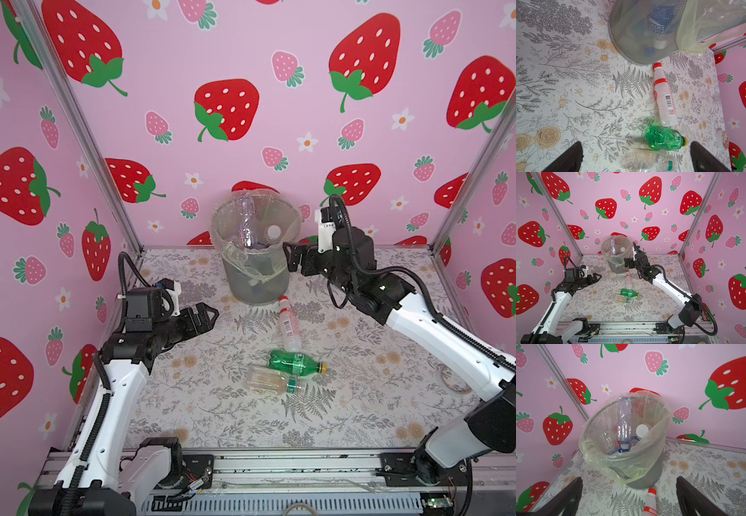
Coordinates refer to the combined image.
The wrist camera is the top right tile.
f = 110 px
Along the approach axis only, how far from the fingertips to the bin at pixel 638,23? Approx. 21.1 cm.
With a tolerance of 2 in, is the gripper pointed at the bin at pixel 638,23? No.
